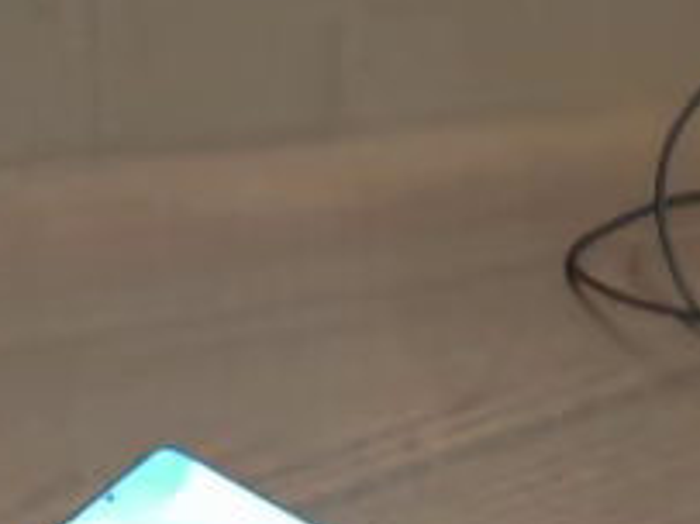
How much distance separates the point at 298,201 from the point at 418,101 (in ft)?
0.449

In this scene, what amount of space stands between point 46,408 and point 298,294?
0.468 ft

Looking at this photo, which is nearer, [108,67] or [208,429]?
[208,429]

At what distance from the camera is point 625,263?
610mm

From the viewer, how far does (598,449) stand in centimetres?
48.4

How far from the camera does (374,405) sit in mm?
494

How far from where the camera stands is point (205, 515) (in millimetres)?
417

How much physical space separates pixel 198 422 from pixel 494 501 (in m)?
0.129

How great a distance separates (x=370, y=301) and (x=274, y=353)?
65 millimetres

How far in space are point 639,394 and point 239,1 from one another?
0.312 m

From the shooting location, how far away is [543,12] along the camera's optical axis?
28.62 inches

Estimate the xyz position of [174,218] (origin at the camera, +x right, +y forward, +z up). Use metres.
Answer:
(-0.094, 0.603, 0.022)

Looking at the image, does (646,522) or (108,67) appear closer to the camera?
(646,522)

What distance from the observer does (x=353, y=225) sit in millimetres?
617

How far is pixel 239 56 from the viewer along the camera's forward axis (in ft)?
2.174

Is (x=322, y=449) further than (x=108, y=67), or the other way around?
(x=108, y=67)

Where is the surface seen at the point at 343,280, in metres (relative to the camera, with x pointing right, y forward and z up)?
(-0.004, 0.571, -0.011)

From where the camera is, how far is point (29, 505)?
1.395ft

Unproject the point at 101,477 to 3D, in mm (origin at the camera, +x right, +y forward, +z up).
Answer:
(-99, 441, -86)

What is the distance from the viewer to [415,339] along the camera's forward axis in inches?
21.09

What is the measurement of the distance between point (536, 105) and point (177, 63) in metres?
0.249
